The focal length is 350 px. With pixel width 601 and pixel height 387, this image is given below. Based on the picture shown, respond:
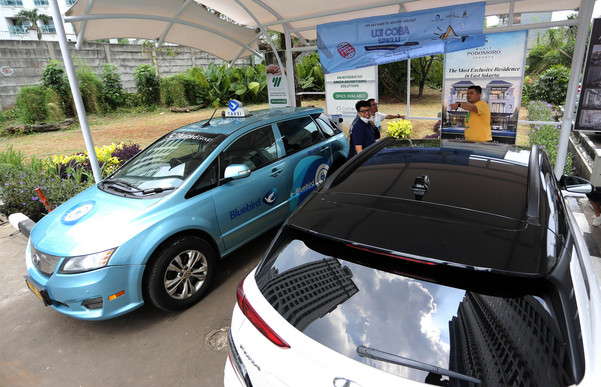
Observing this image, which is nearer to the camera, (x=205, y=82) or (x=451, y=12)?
(x=451, y=12)

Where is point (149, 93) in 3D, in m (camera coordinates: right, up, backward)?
(-7.92, 5.29, -18.38)

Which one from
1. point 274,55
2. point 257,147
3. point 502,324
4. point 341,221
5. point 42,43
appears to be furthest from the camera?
point 42,43

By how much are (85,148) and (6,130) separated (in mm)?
4908

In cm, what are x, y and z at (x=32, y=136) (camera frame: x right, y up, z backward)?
(-1025, 219, -1337)

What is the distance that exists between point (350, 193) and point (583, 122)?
6030mm

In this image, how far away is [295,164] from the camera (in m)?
4.57

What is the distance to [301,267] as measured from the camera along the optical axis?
176 cm

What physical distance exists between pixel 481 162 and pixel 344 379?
171cm

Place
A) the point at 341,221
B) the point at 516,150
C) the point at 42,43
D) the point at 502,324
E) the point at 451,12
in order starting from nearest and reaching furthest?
the point at 502,324
the point at 341,221
the point at 516,150
the point at 451,12
the point at 42,43

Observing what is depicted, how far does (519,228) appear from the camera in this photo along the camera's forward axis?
5.26ft

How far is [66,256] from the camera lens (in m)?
2.98

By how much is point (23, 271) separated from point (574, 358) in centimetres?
554

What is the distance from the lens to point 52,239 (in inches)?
126

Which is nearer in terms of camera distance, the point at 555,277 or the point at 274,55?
the point at 555,277

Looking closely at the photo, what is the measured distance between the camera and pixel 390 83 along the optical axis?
59.5ft

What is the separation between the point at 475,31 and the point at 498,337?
16.6 ft

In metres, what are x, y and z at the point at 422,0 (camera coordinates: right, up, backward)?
(2.00, 3.16, -5.72)

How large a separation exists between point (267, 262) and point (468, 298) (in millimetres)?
1024

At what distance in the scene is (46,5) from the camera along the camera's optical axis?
36.3 meters

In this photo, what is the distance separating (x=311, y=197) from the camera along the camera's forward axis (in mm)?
2227

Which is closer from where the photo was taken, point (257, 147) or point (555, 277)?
point (555, 277)

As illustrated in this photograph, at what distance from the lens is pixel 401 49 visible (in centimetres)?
579
